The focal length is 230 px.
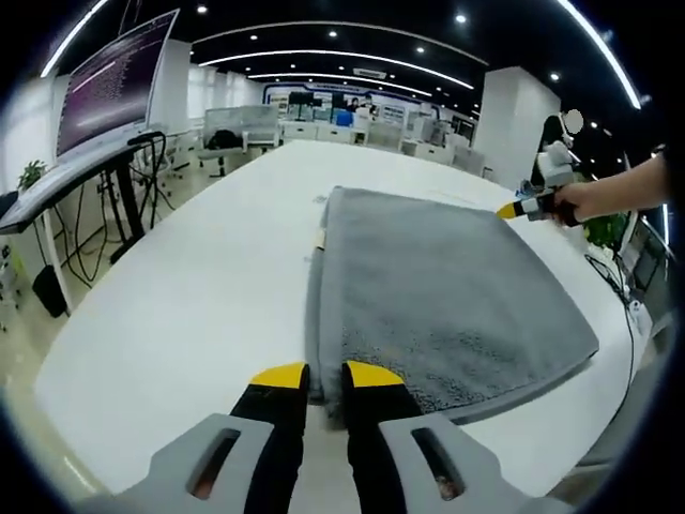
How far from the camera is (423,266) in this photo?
209 mm

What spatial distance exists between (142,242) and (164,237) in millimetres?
33

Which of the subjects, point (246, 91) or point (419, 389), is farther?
point (246, 91)

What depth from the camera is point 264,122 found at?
226.4cm

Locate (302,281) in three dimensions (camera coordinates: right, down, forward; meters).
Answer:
(-0.029, 0.017, 0.192)

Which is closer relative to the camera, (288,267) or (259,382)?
(259,382)

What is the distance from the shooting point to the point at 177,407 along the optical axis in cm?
8.7

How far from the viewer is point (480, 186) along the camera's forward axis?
2.446 feet

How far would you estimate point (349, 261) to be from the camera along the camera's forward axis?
201 mm

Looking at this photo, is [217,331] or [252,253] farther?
[252,253]

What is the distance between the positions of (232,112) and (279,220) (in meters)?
2.697

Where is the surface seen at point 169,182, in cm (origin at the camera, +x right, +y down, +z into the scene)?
(-245.1, -115.1, 254.1)

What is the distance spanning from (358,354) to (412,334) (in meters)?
0.042

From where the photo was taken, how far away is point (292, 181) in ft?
1.357

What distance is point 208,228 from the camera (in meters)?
0.244

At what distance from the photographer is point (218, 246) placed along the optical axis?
0.217 m

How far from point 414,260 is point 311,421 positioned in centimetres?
17.0

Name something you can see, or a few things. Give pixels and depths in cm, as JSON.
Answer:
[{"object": "white table", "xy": [203, 289], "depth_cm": 16.7}, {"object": "gray towel", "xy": [450, 289], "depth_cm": 18.3}]
